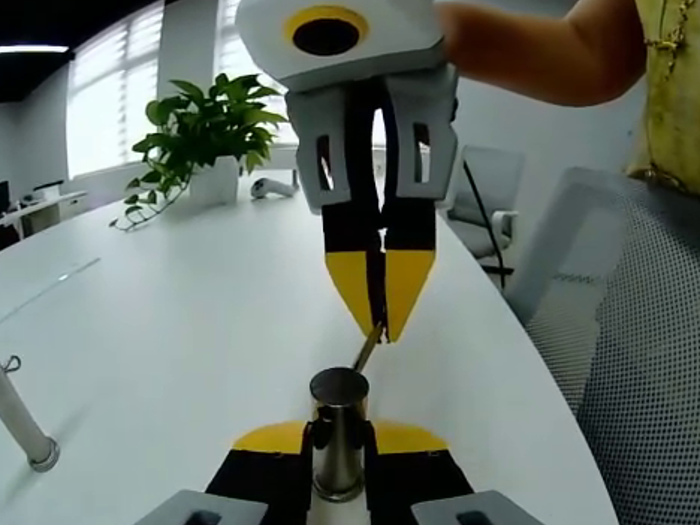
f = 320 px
Tell me the distance from the camera to the spot at column 546, row 271. Report lengths in cm. Return JSON.
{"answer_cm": 26.9}
The spot at column 507, row 184: more than 300 centimetres from the lens or not? Return JSON.
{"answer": false}
Find the distance between the spot at column 266, row 410 and the camera. Report lengths in cm. Return JSON.
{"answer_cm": 15.9}
Work out which of the spot at column 546, row 453 and the spot at column 302, row 468 is closer to the camera. Return JSON.
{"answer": "spot at column 302, row 468"}
Give me the depth of the spot at column 103, row 180. Report lengths in cm. Return JSON.
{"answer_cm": 256.7}
From where this photo was taken, how far away is the spot at column 139, row 171 in cm? Return JSON.
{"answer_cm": 249.7}
Measure how far the spot at column 546, row 271 and the spot at column 266, row 410 are from each other. Report lengths in cm. Return JSON.
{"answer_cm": 27.5}
